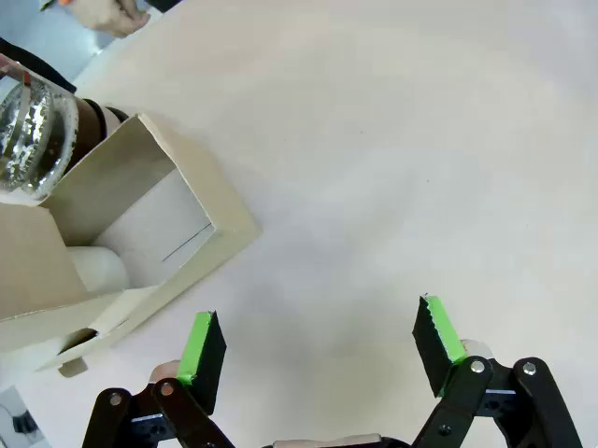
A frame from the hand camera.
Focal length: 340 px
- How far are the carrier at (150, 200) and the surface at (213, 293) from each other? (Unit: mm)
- Straight line: 94mm.
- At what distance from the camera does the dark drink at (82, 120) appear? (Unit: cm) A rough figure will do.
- Roughly 20cm.
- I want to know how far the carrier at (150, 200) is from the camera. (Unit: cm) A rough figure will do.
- Around 26cm.
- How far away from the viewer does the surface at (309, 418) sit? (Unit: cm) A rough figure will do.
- 23cm, roughly.
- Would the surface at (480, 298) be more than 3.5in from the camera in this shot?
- Yes.
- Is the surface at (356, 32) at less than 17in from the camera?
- Yes.
